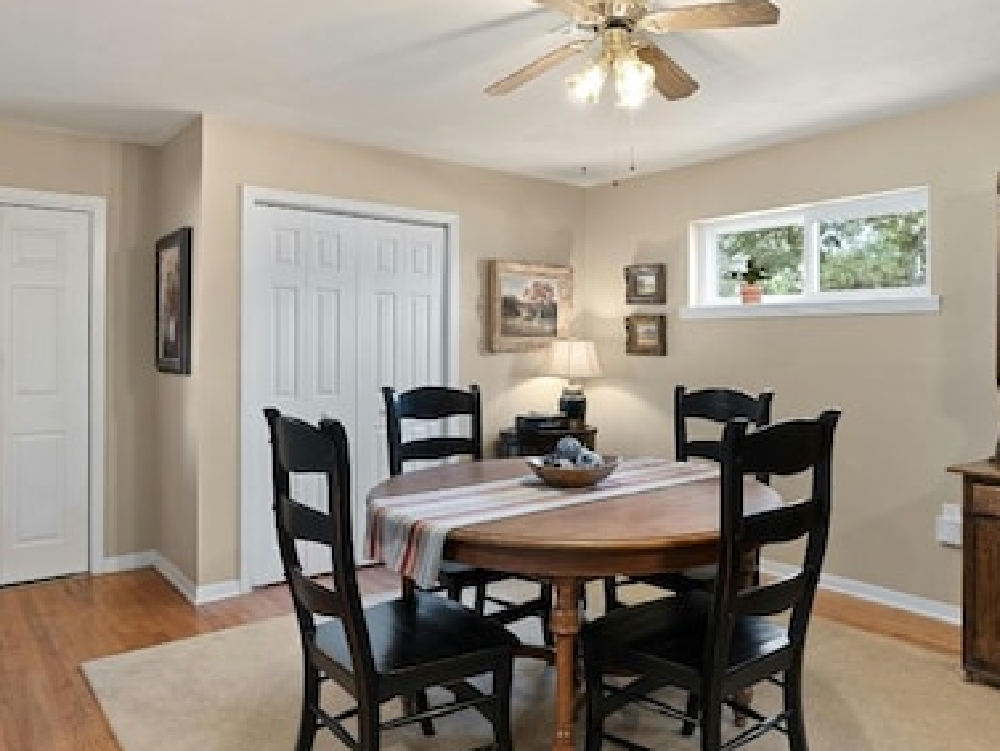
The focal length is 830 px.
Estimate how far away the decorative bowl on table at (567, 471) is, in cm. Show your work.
Endpoints: (528, 467), (616, 466)
True size: about 27.5 cm
Size in pixels = sqrt((616 - 528)^2 + (467 - 466)^2) = 88 px
Depth = focal length * true size / size in pixels = 830 * 27.5 / 88 = 259.4 cm
